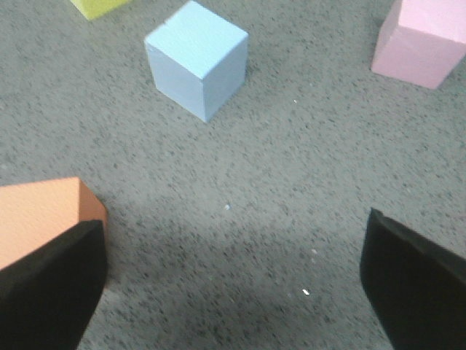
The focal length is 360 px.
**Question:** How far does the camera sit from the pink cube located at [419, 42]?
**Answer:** Approximately 0.308 m.

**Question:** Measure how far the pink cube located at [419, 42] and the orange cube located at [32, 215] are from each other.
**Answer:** Approximately 0.323 m.

